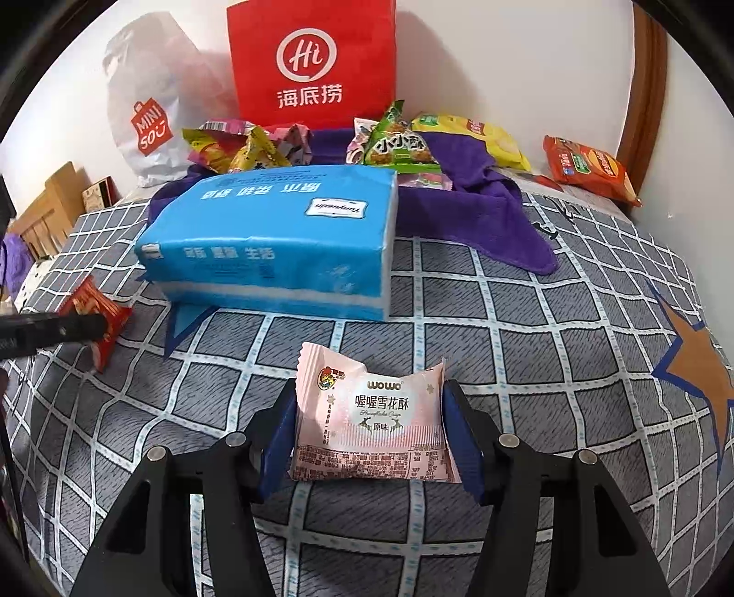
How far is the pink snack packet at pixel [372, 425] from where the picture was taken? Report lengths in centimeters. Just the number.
10.3
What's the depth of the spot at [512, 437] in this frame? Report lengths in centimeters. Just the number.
7.2
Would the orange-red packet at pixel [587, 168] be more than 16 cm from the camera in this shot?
Yes.
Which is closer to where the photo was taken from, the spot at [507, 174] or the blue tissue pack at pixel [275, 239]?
blue tissue pack at pixel [275, 239]
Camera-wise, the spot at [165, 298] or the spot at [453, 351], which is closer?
spot at [453, 351]
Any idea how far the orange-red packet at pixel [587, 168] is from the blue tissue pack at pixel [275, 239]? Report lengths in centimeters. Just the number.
47.5
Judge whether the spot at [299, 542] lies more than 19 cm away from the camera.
No.
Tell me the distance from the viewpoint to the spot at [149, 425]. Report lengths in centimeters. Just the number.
10.2
